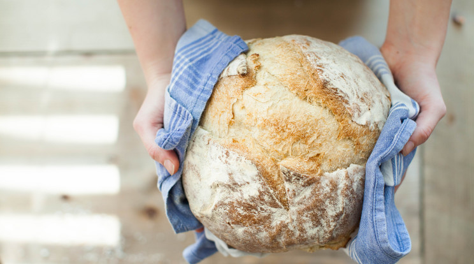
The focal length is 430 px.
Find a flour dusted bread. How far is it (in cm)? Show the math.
Location: (285, 146)
Opposite edges: (237, 247), (333, 44)
Apparent size = √((333 - 237)² + (247 - 44)²) = 225 px
True size ≈ 23.0 cm
Depth = focal length × true size / apparent size = 430 × 23.0 / 225 = 44.0 cm
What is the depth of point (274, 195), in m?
0.435
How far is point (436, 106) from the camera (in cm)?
50.0
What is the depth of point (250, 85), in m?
0.447
